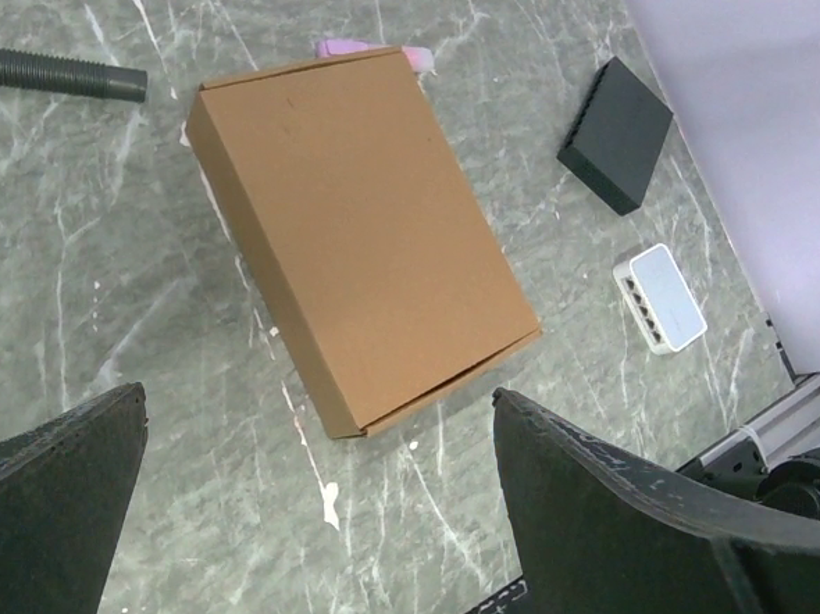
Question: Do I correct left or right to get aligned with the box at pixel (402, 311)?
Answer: right

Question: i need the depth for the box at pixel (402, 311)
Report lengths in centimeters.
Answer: 42.6

